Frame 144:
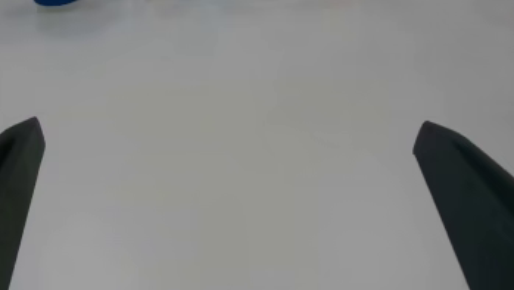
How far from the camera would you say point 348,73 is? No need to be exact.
~405 mm
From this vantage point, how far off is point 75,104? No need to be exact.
~367 mm
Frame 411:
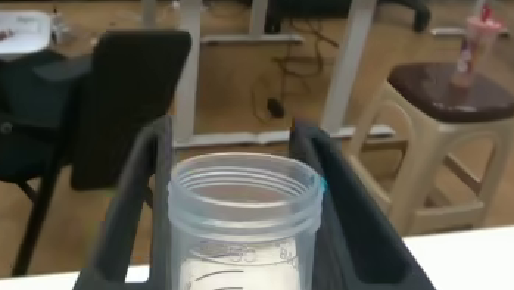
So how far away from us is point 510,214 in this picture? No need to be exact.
~1748 mm
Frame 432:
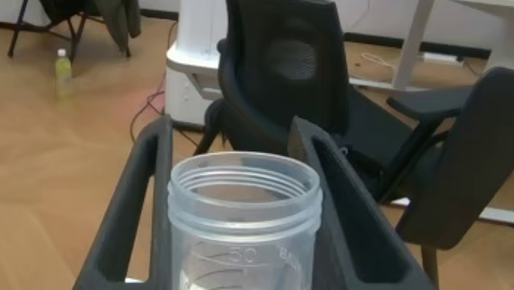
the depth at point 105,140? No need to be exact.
~1758 mm
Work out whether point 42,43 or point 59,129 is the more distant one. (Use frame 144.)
point 42,43
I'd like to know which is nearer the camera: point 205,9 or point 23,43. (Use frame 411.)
point 23,43
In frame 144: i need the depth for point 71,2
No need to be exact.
~494 mm
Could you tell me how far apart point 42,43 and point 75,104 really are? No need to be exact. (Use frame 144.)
~114 mm
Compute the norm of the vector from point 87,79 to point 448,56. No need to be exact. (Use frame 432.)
~2089 mm
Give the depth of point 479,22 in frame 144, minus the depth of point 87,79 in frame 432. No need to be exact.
-1695 mm
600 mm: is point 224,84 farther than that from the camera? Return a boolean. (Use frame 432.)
true
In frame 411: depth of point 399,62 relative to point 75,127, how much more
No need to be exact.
~1828 mm
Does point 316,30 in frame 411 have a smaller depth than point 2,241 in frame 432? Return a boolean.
false
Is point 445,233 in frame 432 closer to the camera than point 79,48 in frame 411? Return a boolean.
true
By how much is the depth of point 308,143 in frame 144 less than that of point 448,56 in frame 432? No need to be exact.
2642 mm
